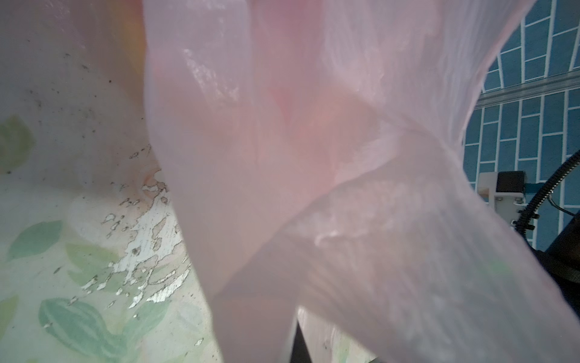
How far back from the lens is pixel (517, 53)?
In this image, the depth of pixel (517, 53) is roughly 21.0 inches.
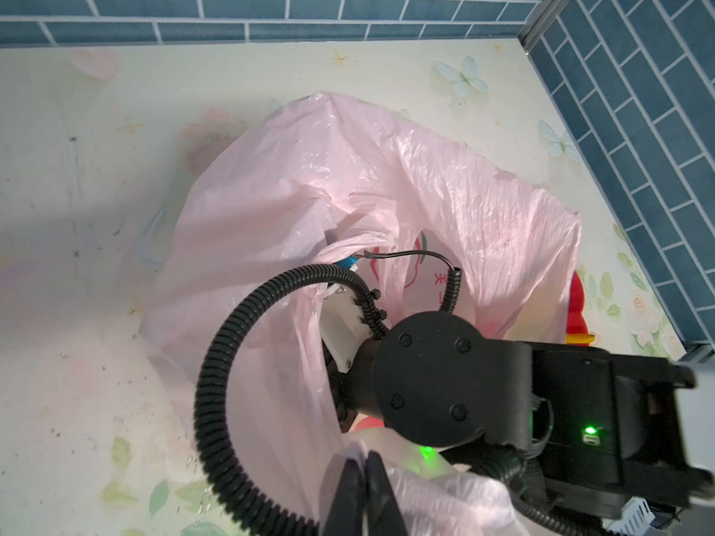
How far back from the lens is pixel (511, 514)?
In this image, the depth of pixel (511, 514) is roughly 3.8 inches.
